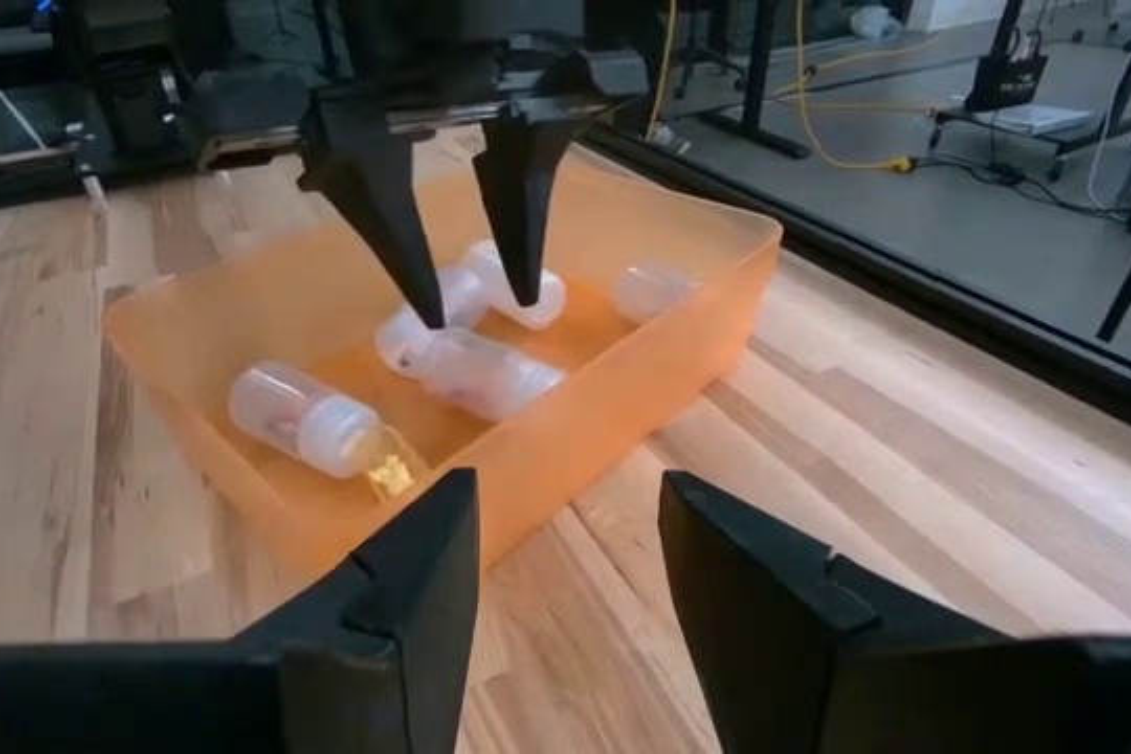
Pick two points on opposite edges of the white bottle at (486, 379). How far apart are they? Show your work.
Real size ≈ 3.2 cm
Edge pixels: (472, 411), (502, 344)
Apparent size = √((502 - 472)² + (411 - 344)²) = 73 px
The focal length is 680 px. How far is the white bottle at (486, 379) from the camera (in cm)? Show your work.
Distance = focal length · real size / apparent size = 680 · 3.2 / 73 = 29.8 cm
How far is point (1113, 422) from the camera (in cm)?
28.8
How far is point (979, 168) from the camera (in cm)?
293.4
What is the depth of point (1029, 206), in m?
2.615
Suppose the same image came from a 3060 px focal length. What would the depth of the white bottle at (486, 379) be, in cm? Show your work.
Distance = focal length · real size / apparent size = 3060 · 3.2 / 73 = 134.1 cm
